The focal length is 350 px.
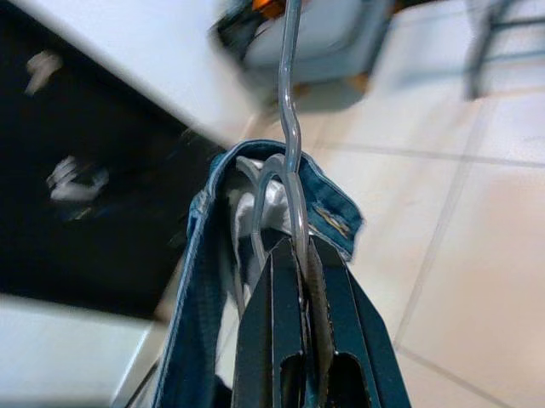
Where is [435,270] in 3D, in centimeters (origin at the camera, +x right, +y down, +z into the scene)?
(39.9, 17.3, 83.1)

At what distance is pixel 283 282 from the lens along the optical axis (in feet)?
0.265

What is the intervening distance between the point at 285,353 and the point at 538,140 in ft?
3.172

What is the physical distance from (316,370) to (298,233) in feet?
0.123

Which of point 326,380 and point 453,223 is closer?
point 326,380

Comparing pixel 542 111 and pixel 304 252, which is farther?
pixel 542 111

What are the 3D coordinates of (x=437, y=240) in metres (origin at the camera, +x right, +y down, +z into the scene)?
(0.413, 0.103, 0.852)

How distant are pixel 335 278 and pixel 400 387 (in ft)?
0.085

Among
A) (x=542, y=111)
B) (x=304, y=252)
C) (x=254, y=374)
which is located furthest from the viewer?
(x=542, y=111)

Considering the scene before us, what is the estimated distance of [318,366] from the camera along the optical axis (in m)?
0.069

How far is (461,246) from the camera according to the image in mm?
816

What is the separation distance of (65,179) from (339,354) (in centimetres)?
113.0

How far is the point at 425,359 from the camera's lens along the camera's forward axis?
0.783m

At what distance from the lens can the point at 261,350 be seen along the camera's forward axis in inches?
2.68

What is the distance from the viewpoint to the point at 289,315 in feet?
0.240

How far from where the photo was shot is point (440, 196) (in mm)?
884

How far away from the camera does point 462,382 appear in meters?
0.730

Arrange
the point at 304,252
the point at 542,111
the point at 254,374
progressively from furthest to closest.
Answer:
the point at 542,111
the point at 304,252
the point at 254,374

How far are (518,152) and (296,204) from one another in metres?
0.921

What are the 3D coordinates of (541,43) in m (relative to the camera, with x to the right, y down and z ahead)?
(0.665, -0.382, 0.849)

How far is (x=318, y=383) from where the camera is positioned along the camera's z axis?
0.222ft

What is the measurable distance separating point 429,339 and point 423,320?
43 mm

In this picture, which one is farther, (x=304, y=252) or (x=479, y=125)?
(x=479, y=125)
